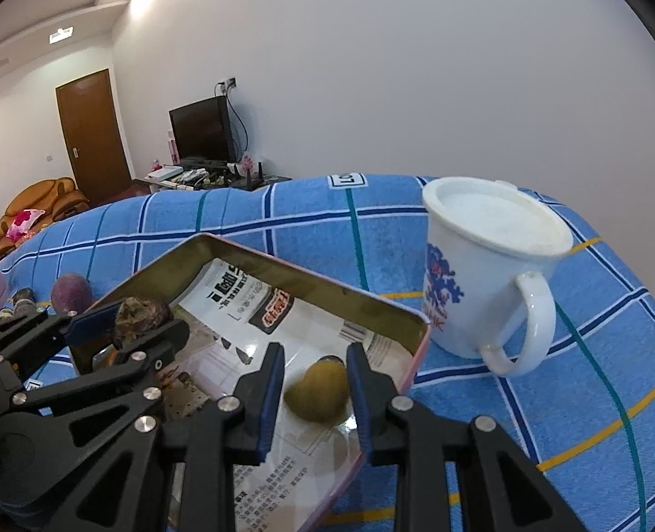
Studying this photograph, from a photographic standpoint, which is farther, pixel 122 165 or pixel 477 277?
pixel 122 165

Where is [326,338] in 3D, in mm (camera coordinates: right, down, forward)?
(-1, 48, 182)

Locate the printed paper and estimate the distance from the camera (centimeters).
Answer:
(230, 289), 22.2 centimeters

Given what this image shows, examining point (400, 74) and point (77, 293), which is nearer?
point (77, 293)

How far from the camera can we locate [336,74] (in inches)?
41.44

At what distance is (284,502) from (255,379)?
7.5cm

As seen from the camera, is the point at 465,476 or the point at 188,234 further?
the point at 188,234

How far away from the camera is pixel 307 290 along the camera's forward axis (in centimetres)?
18.5

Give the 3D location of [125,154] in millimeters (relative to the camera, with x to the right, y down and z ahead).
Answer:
(-3140, -1823, 3309)

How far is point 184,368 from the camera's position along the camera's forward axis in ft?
0.540

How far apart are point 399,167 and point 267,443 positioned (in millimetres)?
1212

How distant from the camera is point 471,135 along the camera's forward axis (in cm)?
86.6

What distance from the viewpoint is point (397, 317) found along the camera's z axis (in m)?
0.151

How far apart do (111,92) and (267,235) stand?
15.753 feet

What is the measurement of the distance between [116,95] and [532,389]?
498.5 centimetres

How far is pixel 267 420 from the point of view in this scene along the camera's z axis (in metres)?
0.071

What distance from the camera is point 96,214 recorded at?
0.901 feet

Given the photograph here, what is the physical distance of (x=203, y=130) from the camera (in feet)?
5.229

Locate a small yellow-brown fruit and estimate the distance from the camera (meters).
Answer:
(319, 391), 0.132 meters
